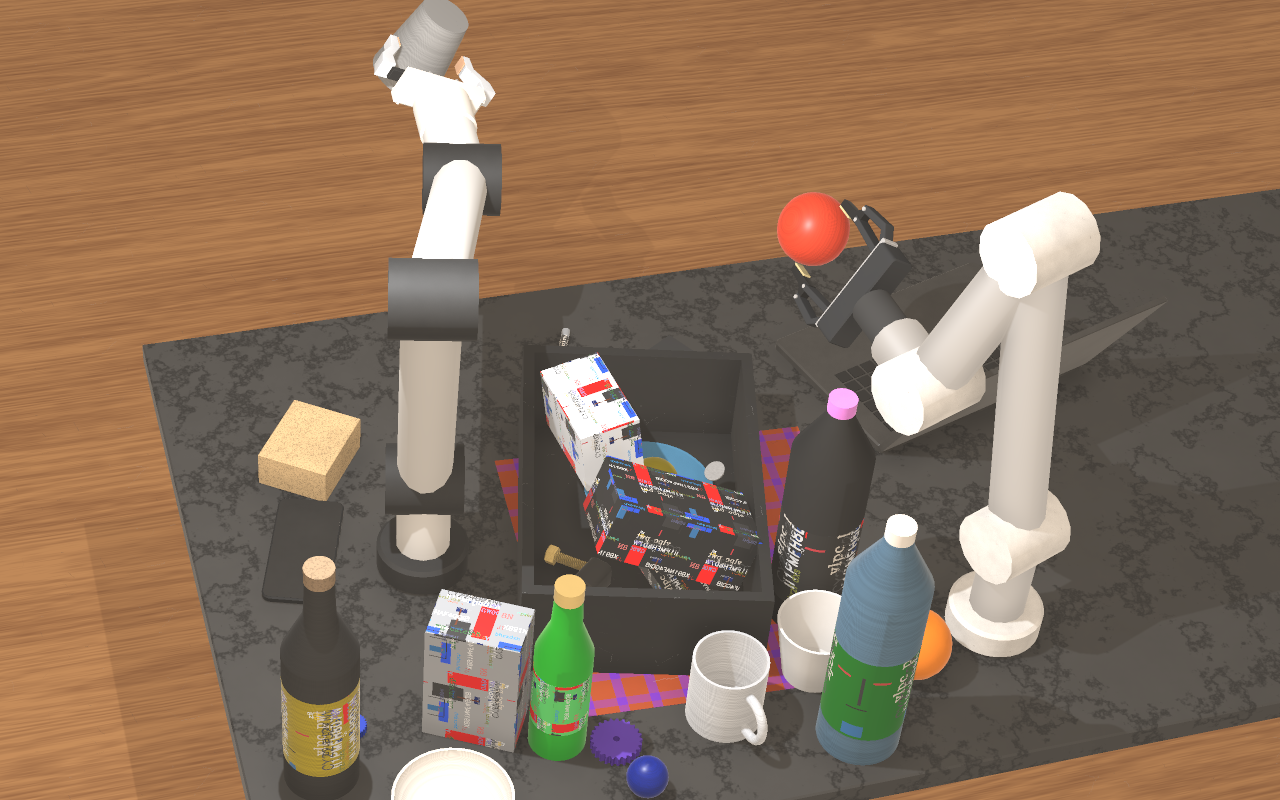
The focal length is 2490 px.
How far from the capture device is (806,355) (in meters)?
3.005

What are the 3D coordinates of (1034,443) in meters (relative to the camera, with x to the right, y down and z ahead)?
(0.400, 0.044, 2.522)

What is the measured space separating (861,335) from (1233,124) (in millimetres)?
1985

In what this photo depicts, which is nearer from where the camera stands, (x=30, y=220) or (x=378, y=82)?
(x=30, y=220)

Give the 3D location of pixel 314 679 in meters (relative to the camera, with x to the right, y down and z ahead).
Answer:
(-0.307, 0.264, 2.351)

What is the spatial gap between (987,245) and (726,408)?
0.544 meters

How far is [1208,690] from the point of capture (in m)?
2.678

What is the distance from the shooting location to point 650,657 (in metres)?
2.614

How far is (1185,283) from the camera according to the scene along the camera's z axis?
318.1cm

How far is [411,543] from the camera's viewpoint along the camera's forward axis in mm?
2663

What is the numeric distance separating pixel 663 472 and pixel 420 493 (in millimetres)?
263

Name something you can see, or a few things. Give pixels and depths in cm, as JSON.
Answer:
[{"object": "cup", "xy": [807, 637], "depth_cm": 266.6}]

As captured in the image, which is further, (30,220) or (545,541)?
(30,220)

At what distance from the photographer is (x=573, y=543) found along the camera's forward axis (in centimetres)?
275.8

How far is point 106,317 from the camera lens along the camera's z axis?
4.118 meters

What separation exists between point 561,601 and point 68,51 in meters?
2.597

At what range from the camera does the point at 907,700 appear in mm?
2532

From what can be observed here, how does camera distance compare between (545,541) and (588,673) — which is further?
(545,541)
